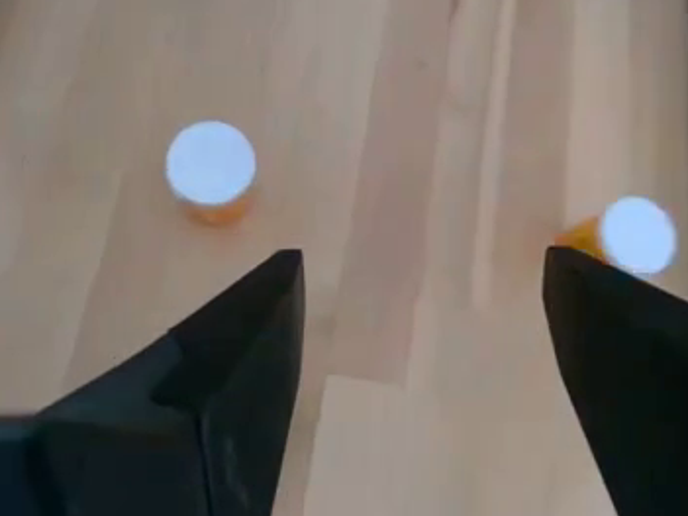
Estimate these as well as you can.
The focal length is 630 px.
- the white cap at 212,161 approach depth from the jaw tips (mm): 211
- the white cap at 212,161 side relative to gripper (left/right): left
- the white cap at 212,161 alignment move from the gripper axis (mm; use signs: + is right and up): (-91, -53)
